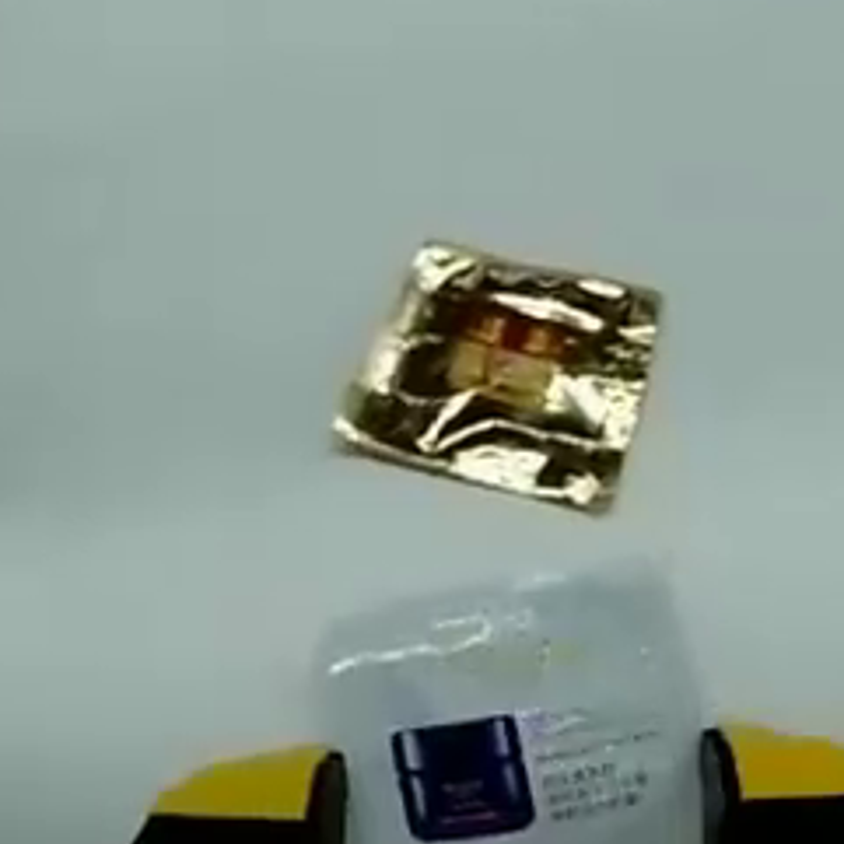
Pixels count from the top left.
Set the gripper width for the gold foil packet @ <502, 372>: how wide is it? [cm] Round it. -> Around 7 centimeters across.
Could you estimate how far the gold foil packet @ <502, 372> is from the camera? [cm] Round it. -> I'd estimate 18 centimeters.
